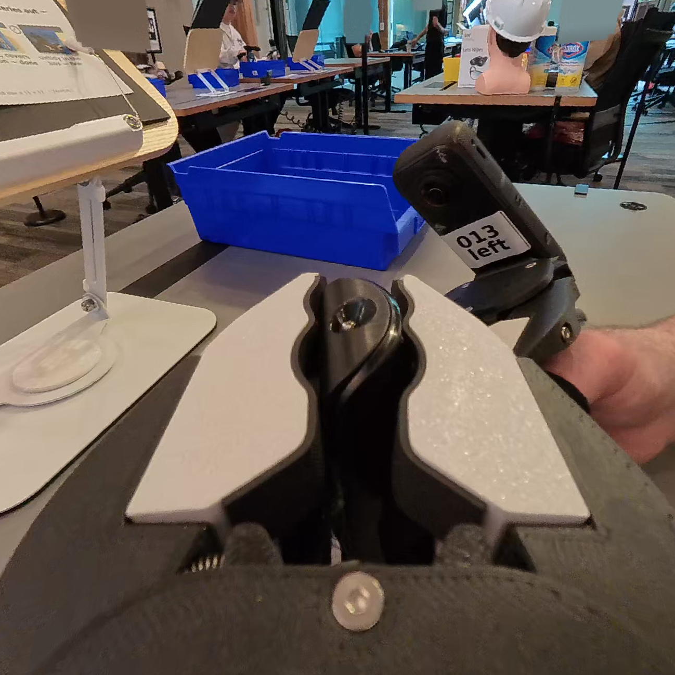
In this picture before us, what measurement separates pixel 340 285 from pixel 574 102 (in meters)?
1.78

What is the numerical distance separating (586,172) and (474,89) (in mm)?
674

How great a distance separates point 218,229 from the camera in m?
0.54

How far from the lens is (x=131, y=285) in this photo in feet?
1.58

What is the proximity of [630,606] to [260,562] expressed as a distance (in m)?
0.05

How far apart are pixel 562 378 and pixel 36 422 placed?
0.34 metres

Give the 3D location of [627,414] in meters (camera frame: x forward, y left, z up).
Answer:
(0.210, -0.150, -0.038)

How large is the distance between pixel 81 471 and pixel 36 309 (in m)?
0.46

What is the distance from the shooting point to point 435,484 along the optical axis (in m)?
0.07

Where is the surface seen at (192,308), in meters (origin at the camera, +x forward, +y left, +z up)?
(0.427, 0.143, 0.032)

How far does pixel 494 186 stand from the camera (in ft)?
0.64

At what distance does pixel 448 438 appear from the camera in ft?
0.24

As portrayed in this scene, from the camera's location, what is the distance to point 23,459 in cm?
28.8

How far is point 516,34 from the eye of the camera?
136.9 centimetres

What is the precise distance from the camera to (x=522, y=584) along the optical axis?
0.05 meters

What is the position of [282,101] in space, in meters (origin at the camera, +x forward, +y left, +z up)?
(2.965, 0.387, 1.727)

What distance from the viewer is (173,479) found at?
7.0 cm
